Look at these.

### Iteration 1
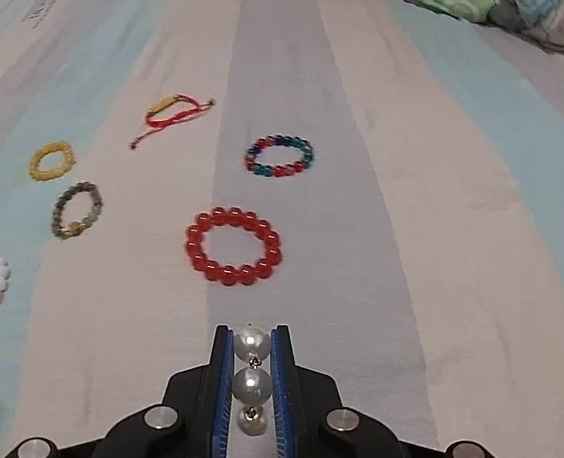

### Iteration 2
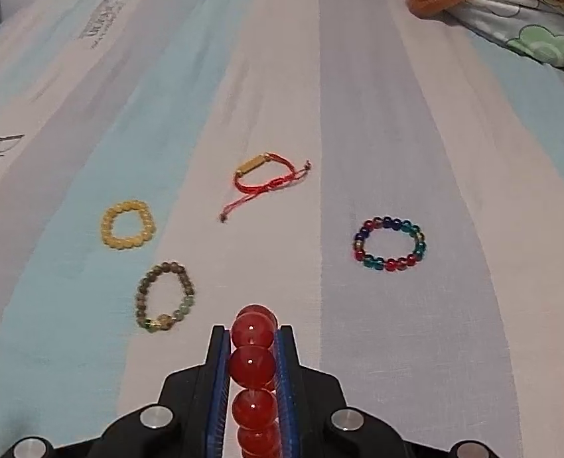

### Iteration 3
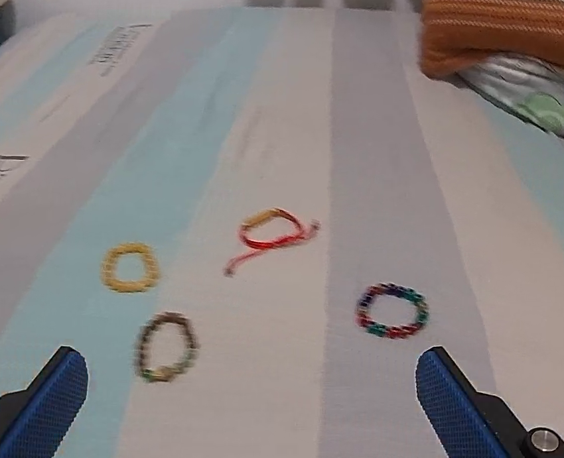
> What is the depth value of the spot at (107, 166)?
Somewhere near 0.531 m.
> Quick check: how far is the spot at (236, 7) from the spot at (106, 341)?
Roughly 1.016 m in a straight line.
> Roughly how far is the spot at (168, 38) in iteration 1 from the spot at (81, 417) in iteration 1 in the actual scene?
Approximately 0.582 m.
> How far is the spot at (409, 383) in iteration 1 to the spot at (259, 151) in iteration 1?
I get 0.255 m.
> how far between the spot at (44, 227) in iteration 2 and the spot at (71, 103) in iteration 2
About 0.311 m.
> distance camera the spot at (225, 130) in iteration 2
It's about 0.498 m away.
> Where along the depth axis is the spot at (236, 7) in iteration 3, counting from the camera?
Estimated at 1.034 m.
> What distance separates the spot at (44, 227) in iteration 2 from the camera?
Depth: 0.406 m.
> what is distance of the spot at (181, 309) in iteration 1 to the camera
Approximately 0.289 m.
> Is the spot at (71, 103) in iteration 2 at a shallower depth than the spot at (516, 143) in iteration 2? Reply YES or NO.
NO
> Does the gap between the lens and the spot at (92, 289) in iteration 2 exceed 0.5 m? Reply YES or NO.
NO
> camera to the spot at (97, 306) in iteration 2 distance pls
Around 0.331 m.
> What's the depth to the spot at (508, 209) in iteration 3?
The depth is 0.472 m.
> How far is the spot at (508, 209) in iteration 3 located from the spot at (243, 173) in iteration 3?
0.347 m
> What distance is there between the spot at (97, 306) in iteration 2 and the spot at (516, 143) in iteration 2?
Somewhere around 0.504 m.
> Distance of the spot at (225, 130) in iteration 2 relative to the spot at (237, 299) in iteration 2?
It comes to 0.250 m.
